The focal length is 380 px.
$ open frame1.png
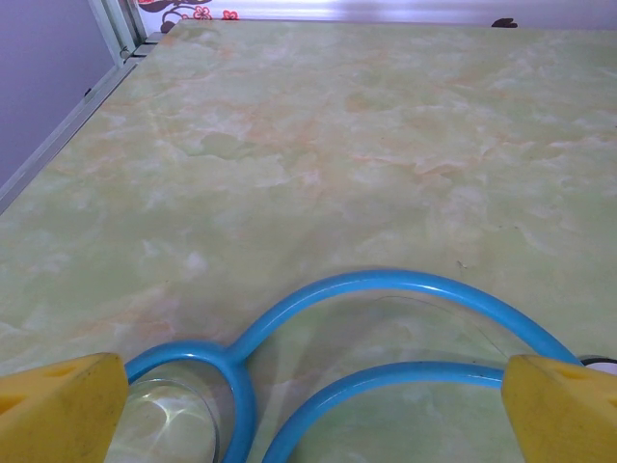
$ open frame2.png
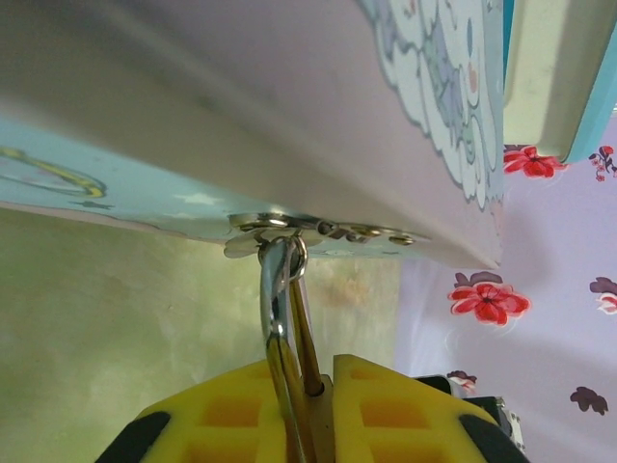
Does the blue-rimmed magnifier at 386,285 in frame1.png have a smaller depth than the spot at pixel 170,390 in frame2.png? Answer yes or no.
no
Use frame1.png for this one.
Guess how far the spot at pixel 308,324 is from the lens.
0.174 m
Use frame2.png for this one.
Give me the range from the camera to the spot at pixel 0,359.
0.080 m
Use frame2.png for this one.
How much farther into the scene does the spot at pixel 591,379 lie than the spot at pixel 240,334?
0.363 m
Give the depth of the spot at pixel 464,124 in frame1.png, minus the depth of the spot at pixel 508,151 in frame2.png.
-0.435 m
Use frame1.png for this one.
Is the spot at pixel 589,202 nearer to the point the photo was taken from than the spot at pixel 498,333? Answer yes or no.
no
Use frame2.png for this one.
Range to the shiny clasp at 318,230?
0.066 m
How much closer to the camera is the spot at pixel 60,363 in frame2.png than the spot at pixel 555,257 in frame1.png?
0.102 m
